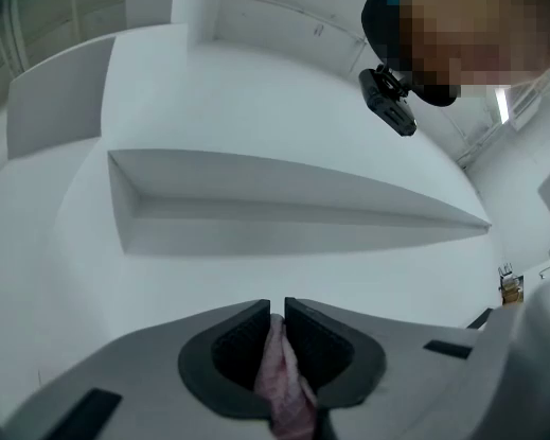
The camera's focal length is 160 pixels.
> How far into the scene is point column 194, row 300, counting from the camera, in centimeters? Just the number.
27.8
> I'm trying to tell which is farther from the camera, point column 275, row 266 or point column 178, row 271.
point column 275, row 266
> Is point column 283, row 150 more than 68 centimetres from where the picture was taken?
No
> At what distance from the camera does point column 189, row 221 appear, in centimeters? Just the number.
34.7
